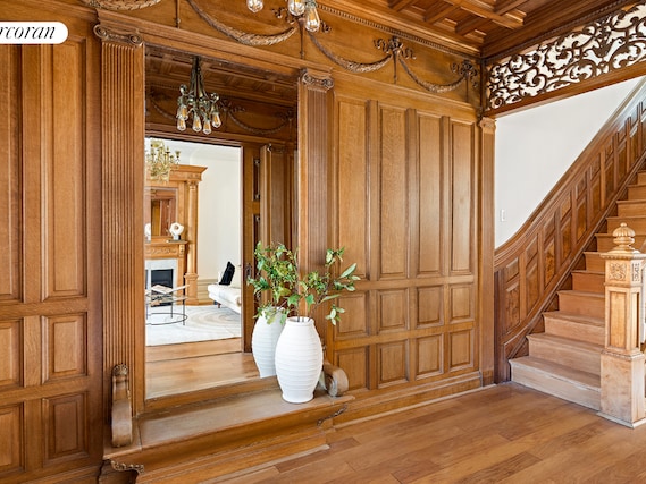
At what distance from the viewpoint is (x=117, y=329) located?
1960 millimetres

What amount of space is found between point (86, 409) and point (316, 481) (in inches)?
50.3

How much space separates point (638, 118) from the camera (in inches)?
193

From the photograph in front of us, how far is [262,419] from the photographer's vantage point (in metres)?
2.07

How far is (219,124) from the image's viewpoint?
7.99ft

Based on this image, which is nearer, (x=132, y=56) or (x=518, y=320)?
(x=132, y=56)

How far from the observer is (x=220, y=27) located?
7.22 ft

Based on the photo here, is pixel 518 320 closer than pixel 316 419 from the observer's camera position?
No

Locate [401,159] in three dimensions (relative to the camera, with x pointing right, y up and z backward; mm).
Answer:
(601, 639, -2936)

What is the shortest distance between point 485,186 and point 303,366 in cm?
230

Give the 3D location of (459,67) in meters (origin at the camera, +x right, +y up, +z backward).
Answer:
(1.16, 1.49, -3.26)

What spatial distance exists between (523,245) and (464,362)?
4.38 feet

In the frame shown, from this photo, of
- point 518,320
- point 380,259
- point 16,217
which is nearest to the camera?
point 16,217

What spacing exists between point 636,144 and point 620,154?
431mm

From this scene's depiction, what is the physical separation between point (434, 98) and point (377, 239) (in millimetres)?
1284

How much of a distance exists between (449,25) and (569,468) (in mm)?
3129

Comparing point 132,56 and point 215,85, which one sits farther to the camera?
point 215,85

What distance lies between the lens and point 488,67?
11.0ft

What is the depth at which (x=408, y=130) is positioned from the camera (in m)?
2.96

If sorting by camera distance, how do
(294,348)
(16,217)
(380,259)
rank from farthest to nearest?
(380,259) > (294,348) > (16,217)

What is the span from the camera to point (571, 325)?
3.58m

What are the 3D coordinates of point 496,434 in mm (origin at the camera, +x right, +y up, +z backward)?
(1160, -1293, -2576)

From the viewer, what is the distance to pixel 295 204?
8.44 feet
